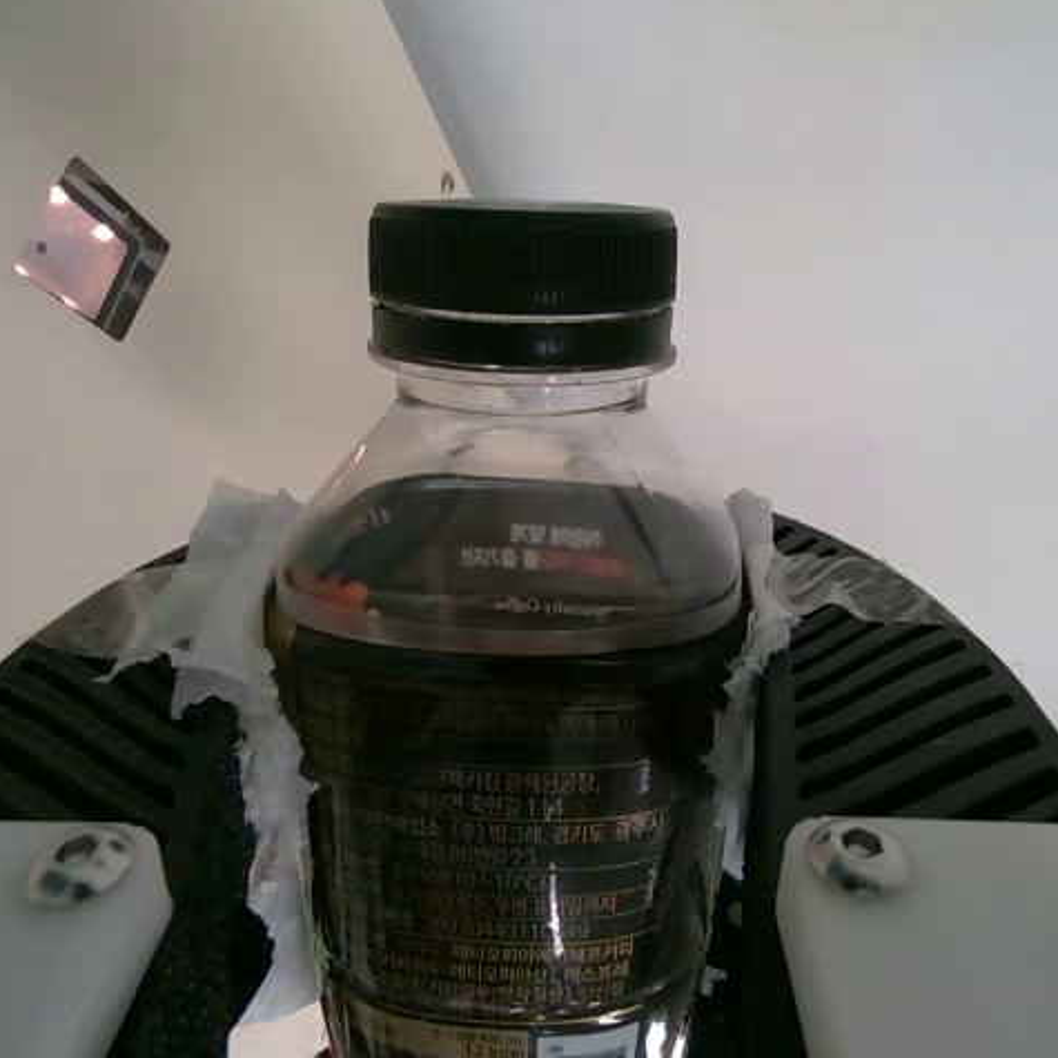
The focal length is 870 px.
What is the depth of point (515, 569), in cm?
9.2
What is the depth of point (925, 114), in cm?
49.6
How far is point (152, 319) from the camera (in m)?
0.408
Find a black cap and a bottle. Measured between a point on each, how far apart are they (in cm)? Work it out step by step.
Black cap: pixel (446, 257), depth ≈ 9.3 cm
Bottle: pixel (506, 602), depth ≈ 9.1 cm
Gap in the image plane ≈ 3.7 cm
Depth gap = 9.3 - 9.1 = 0.2 cm
Straight-line distance = √(gap in the image plane² + depth gap²) = √(3.7² + 0.2²) = 3.7 cm
